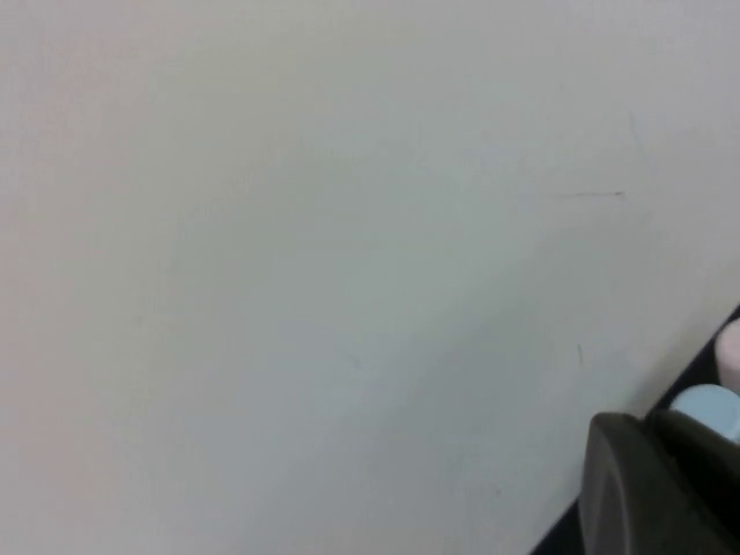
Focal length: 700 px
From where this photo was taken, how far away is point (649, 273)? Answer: approximately 67.7 centimetres
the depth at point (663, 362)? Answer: approximately 73.0 centimetres
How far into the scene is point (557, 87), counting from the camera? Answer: approximately 54.9 centimetres
